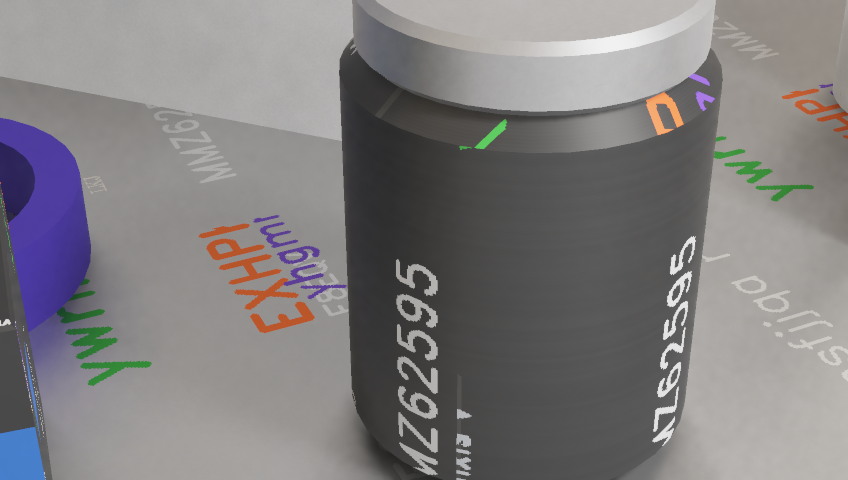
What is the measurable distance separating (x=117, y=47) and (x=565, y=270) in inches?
9.73

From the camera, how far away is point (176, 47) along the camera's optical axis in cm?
46.4

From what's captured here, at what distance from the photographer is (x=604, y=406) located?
297 millimetres

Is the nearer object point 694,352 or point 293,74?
point 694,352

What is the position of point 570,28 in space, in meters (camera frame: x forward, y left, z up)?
(0.260, -0.027, 0.039)

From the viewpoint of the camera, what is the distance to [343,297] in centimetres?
38.0

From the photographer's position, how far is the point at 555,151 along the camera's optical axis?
0.857ft

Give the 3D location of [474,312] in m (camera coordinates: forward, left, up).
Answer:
(0.282, -0.010, -0.015)

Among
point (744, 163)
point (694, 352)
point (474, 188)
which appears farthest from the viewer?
point (744, 163)

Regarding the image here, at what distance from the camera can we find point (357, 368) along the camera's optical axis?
32.0 cm

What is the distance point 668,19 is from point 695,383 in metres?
0.116

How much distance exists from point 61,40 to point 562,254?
0.873ft

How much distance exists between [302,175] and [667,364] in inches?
6.60

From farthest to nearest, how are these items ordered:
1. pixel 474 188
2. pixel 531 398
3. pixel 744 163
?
1. pixel 744 163
2. pixel 531 398
3. pixel 474 188

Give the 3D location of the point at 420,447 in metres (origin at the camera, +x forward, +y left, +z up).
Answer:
(0.308, 0.001, -0.045)

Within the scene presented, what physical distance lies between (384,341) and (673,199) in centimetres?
6.9

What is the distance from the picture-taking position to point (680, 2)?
27.0 centimetres

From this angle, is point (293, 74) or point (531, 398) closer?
point (531, 398)

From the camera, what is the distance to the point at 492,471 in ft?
0.994

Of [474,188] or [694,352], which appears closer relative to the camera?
[474,188]

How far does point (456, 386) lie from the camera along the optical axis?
0.294 m

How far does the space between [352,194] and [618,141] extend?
0.200 ft

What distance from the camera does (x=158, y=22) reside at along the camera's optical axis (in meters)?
0.461
